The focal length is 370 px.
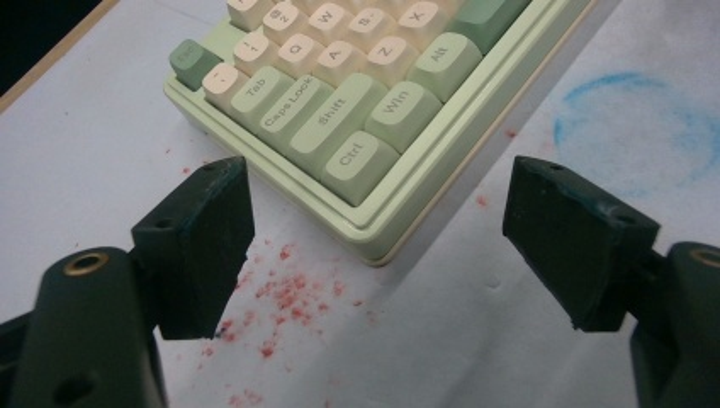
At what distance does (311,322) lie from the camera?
0.424ft

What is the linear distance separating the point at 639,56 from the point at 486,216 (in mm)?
82

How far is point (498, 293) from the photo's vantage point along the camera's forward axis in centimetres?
11.3

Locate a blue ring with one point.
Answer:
[637, 128]

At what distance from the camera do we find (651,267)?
7.1 cm

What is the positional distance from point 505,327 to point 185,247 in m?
0.090

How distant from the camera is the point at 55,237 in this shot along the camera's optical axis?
201 mm

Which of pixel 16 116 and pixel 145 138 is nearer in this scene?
pixel 145 138

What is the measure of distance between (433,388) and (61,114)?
0.308 meters

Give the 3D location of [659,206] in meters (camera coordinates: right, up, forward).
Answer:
(0.089, 0.000, 0.108)

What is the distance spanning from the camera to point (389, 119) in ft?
0.392

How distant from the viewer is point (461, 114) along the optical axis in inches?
4.79

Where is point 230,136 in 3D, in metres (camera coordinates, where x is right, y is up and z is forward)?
(-0.054, 0.028, 0.149)

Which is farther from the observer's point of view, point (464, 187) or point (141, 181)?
point (141, 181)

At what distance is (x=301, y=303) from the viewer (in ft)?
0.438

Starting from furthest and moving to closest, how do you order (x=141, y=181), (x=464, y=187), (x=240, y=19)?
(x=141, y=181) > (x=240, y=19) > (x=464, y=187)

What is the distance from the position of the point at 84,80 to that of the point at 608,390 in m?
0.357

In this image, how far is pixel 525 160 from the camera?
3.75 inches
